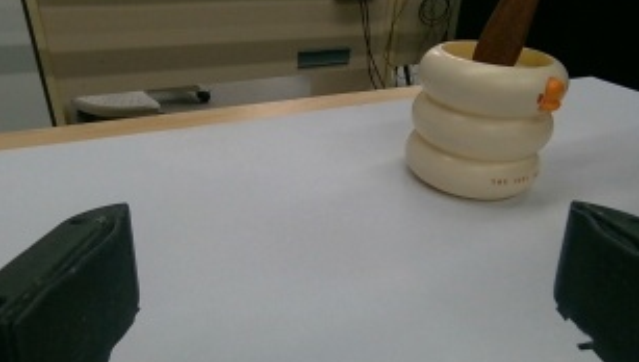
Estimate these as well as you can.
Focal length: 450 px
How far is point 244,236 from me, looking through this camera?
A: 13.3 centimetres B: 28.8 centimetres
Answer: B
I need to know if point 361,44 is closer than 100 centimetres to the camera.
A: No B: Yes
Answer: A
Estimate depth: point 504,217.
A: 32.7 centimetres B: 23.3 centimetres C: 16.6 centimetres
Answer: A
Is point 117,115 nearer to the camera than point 259,252, or the other way round?
A: point 117,115 B: point 259,252
Answer: B
